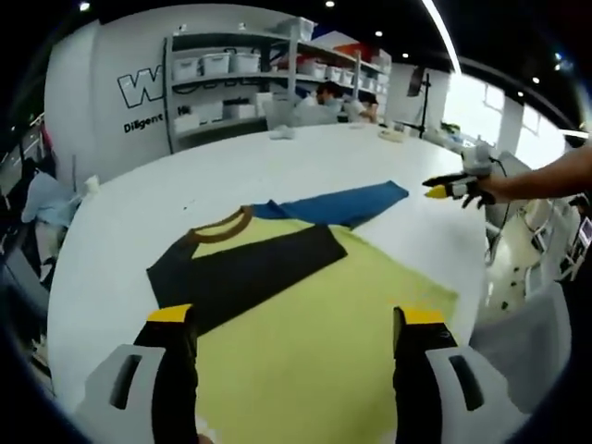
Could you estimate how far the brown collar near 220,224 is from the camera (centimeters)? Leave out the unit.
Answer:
36.3
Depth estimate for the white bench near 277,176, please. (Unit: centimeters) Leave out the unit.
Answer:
55.8
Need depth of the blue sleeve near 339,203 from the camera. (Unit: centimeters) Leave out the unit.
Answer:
43.6
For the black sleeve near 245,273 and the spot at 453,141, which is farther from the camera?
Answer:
spot at 453,141
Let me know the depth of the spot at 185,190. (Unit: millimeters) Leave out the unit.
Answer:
483
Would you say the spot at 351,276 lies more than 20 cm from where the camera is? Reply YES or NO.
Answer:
YES.
